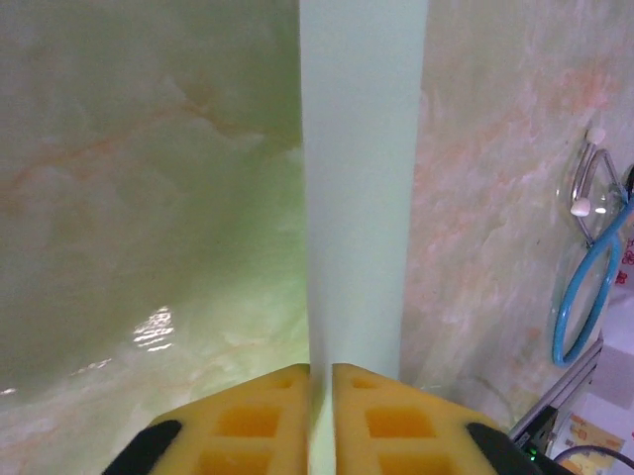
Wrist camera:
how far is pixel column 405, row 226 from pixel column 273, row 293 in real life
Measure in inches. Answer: 2.7 in.
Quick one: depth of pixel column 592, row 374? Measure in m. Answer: 0.617 m.
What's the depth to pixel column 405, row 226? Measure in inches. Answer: 6.5 in.
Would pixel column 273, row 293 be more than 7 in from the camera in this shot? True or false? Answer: False.
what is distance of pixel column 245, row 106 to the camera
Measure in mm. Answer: 103 mm.
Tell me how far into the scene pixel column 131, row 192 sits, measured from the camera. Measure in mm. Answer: 90 mm.
